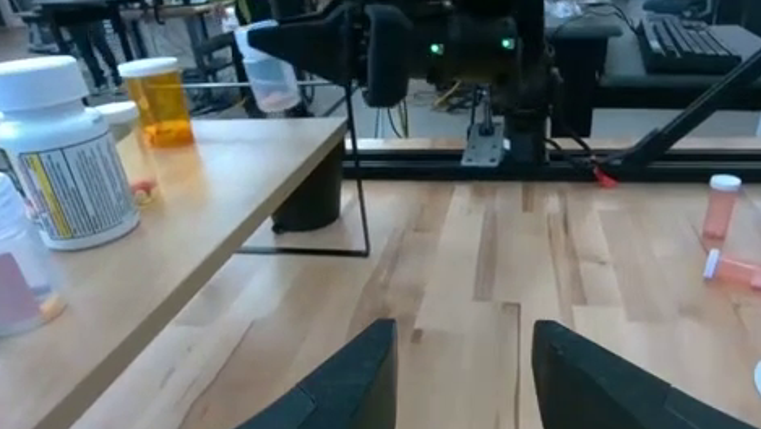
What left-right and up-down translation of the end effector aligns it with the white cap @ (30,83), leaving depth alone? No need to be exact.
left by 191 mm and up by 46 mm

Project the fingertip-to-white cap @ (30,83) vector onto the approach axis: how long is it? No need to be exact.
~155 mm

